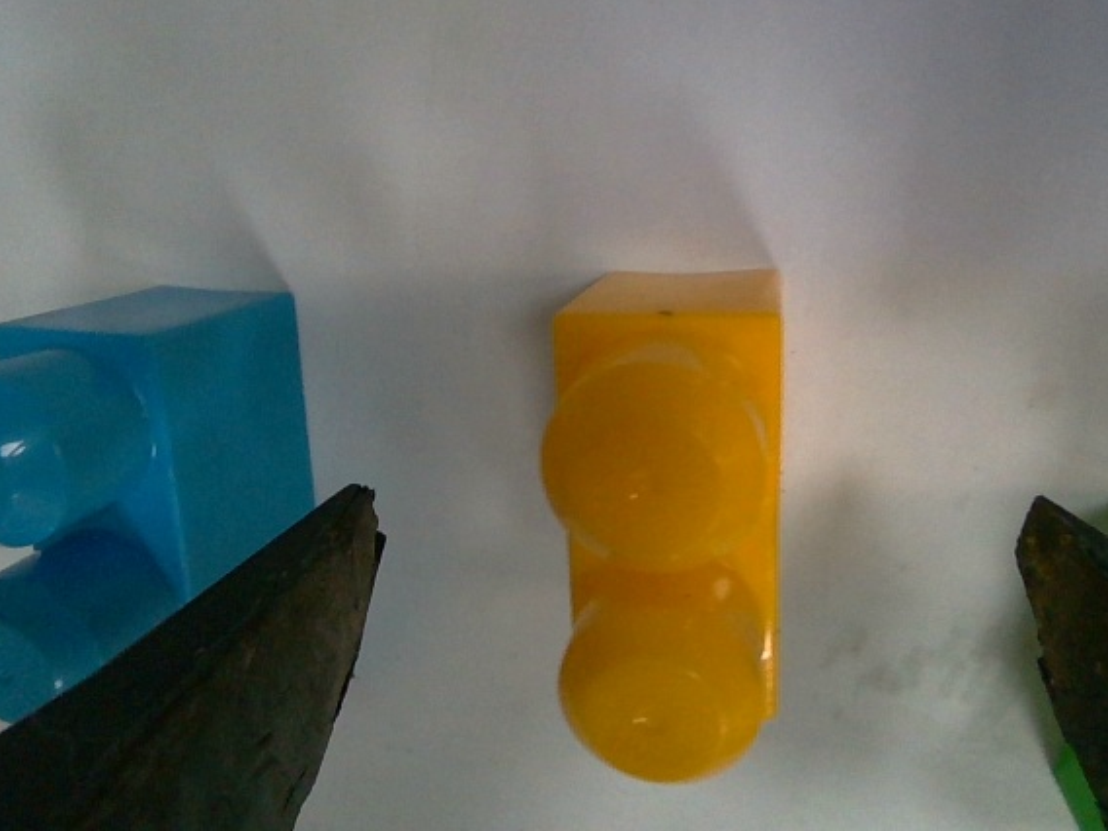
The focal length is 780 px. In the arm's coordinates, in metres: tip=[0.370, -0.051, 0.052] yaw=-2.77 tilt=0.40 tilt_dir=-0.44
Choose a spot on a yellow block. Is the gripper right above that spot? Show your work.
Yellow block: pixel (666, 529)
Where the gripper would land: (694, 515)
Offset right in the image: about -0.002 m
Offset up in the image: about 0.001 m
Image right, in the arm's axes = (cos(yaw), sin(yaw)) = (cos(-2.77), sin(-2.77)) = (-0.932, -0.363)
Image up, in the arm's axes = (-sin(yaw), cos(yaw)) = (0.363, -0.932)
Move = offset right * image right + offset up * image up = -0.002 * (-0.932, -0.363) + 0.001 * (0.363, -0.932) = (0.002, 0.000) m
Goal = tip + move = (0.370, -0.051) + (0.002, 0.000) = (0.372, -0.051) m
Length of the move = sqrt(0.002^2 + 0.000^2) = 0.002 m
Lined up (within 0.02 m)? 0.002 < 0.02, so yes
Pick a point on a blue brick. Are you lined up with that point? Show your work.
Blue brick: pixel (129, 461)
Where the gripper would land: (694, 515)
Offset right in the image: about -0.091 m
Offset up in the image: about -0.003 m
Image right, in the arm's axes = (cos(yaw), sin(yaw)) = (cos(-2.77), sin(-2.77)) = (-0.932, -0.363)
Image up, in the arm's axes = (-sin(yaw), cos(yaw)) = (0.363, -0.932)
Move = offset right * image right + offset up * image up = -0.091 * (-0.932, -0.363) + (-0.003) * (0.363, -0.932) = (0.084, 0.036) m
Goal = tip + move = (0.370, -0.051) + (0.084, 0.036) = (0.454, -0.015) m
Length of the move = sqrt(0.084^2 + 0.036^2) = 0.091 m
Lined up (within 0.02 m)? 0.091 >= 0.02, so no
